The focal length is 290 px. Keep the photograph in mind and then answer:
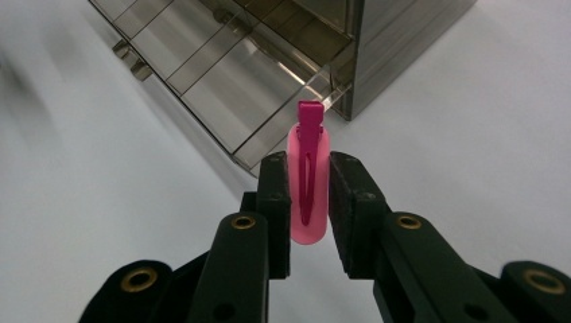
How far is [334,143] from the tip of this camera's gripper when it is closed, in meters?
0.084

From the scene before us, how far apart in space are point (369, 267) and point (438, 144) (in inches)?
5.11

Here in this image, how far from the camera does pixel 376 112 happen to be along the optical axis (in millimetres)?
194

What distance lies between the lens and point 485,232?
0.522 ft

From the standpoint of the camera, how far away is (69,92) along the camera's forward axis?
0.248m

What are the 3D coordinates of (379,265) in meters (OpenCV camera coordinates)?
(0.024, 0.027, 0.076)

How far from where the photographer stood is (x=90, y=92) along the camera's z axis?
0.244 meters

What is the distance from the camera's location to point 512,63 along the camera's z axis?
0.190m

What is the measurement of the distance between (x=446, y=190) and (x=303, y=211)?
11.0cm

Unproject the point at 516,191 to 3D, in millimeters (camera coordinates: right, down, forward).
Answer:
(130, 17, 163)

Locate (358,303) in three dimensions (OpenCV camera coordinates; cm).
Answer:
(4.0, 7.7, 15.7)

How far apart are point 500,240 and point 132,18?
0.330m

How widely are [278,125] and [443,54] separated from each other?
0.453 feet

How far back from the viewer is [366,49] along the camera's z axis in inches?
5.37

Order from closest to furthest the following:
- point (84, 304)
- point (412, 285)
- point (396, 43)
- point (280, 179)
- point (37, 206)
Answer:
point (412, 285)
point (280, 179)
point (396, 43)
point (84, 304)
point (37, 206)

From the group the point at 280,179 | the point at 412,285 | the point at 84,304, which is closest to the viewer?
the point at 412,285

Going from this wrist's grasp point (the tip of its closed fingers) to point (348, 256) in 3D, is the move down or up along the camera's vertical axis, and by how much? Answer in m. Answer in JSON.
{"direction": "down", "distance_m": 0.019}

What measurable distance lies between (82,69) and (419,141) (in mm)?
280

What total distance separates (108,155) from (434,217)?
8.94 inches

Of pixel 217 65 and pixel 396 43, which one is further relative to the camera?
pixel 217 65

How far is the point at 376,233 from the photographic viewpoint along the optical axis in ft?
0.249

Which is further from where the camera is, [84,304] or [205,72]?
[205,72]

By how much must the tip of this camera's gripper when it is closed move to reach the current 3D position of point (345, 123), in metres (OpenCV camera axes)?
(0.031, -0.032, 0.083)

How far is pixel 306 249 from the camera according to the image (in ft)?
0.563

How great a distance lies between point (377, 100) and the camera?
197mm

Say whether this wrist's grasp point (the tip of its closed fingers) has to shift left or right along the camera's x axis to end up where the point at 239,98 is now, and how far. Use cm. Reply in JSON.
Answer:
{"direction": "left", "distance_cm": 4.3}

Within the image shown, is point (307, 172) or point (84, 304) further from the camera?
point (84, 304)
